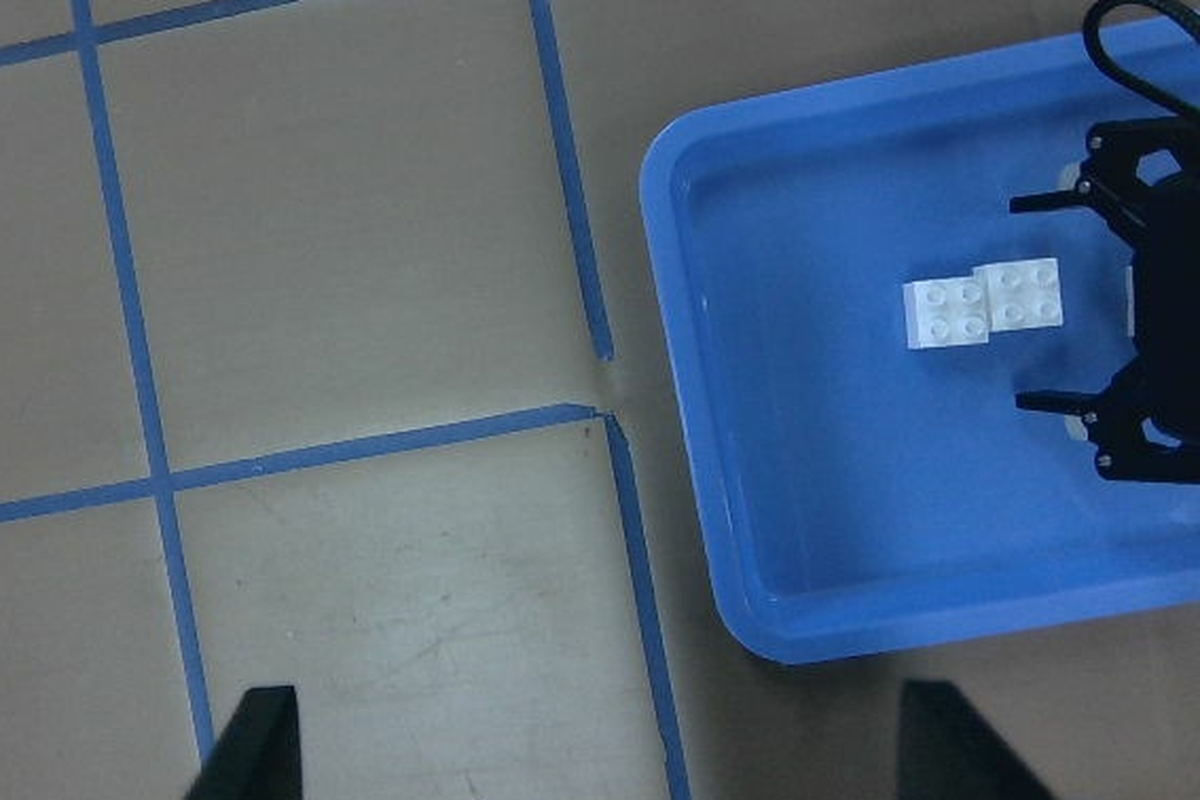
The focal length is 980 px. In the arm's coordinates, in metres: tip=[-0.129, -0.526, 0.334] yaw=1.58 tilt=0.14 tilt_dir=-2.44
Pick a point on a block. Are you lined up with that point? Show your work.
Block: at (942, 307)
Spot straight below the gripper: (613, 454)
Gap right in the picture ≈ 0.158 m
Gap up in the picture ≈ 0.072 m
Picture right, in the arm's axes = (cos(yaw), sin(yaw)) = (cos(1.58), sin(1.58)) = (-0.009, 1.000)
Picture up, in the arm's axes = (-sin(yaw), cos(yaw)) = (-1.000, -0.009)
Move = gap right · picture right + gap up · picture up = 0.158 · (-0.009, 1.000) + 0.072 · (-1.000, -0.009) = (-0.073, 0.157) m
Target = tip + move = (-0.129, -0.526) + (-0.073, 0.157) = (-0.202, -0.369) m
Distance to move = √((-0.073)² + 0.157²) = 0.173 m
Lined up (within 0.02 m)? 0.173 ≥ 0.02, so no
